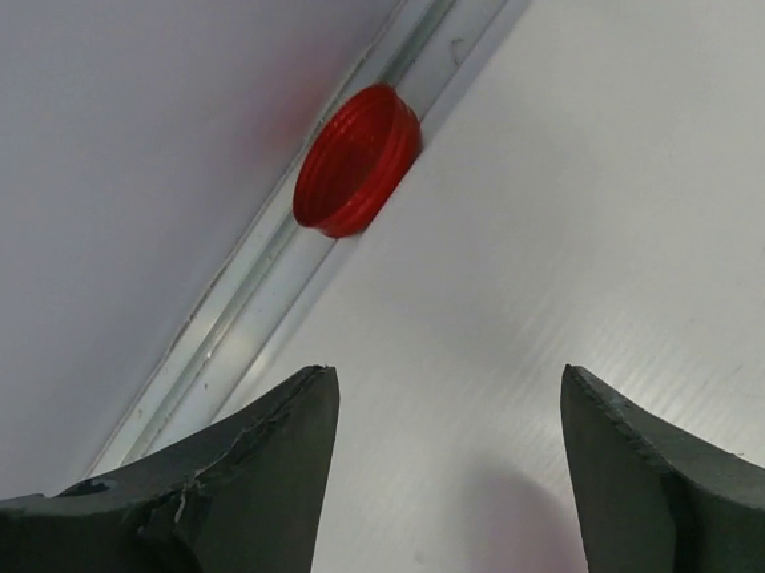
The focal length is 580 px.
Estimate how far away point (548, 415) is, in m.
0.220
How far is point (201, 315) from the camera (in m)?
0.245
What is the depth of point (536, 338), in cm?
21.7
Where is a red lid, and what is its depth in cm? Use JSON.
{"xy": [365, 149], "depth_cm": 22.4}
